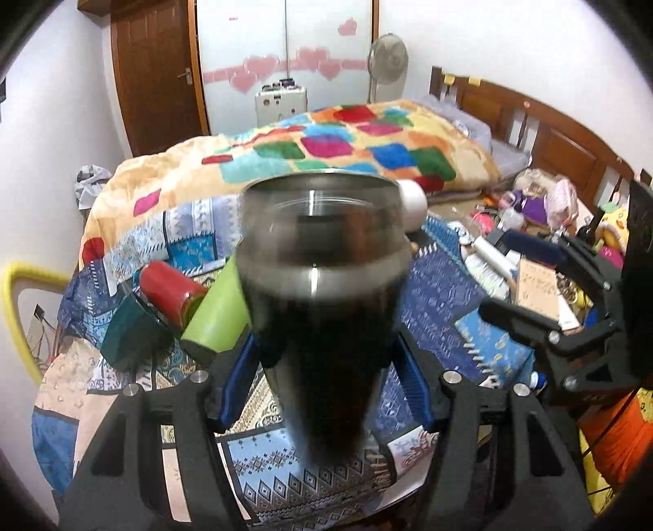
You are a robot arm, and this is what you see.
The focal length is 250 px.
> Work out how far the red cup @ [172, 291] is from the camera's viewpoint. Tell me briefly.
It's about 9.8 in away.
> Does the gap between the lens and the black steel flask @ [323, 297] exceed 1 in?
yes
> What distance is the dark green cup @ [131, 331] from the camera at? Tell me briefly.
Maybe 8.1 in.
